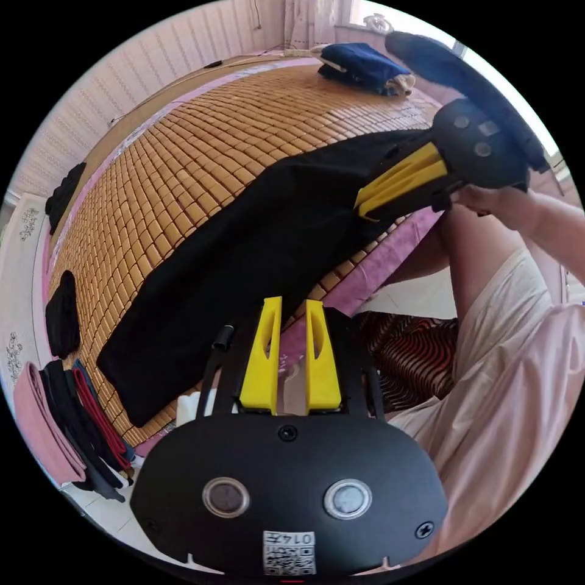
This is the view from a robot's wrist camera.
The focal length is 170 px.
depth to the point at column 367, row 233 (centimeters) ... 23.3
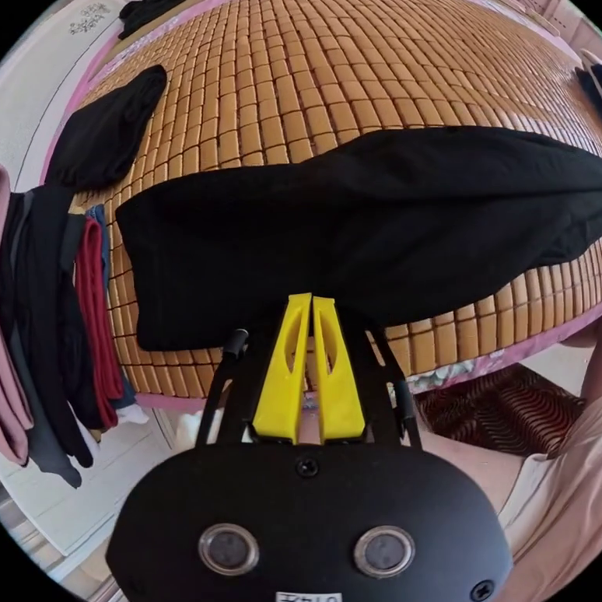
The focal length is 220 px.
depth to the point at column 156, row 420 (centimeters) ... 108.3
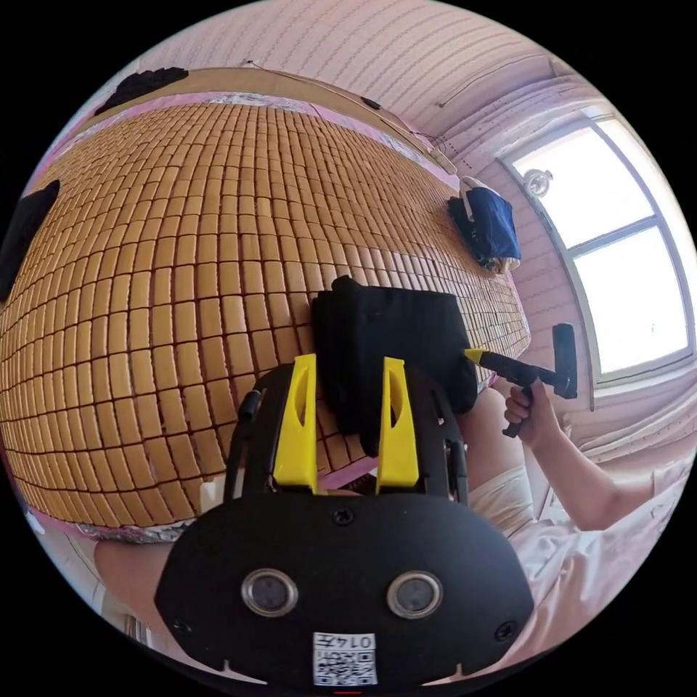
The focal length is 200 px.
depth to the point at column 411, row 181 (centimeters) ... 56.2
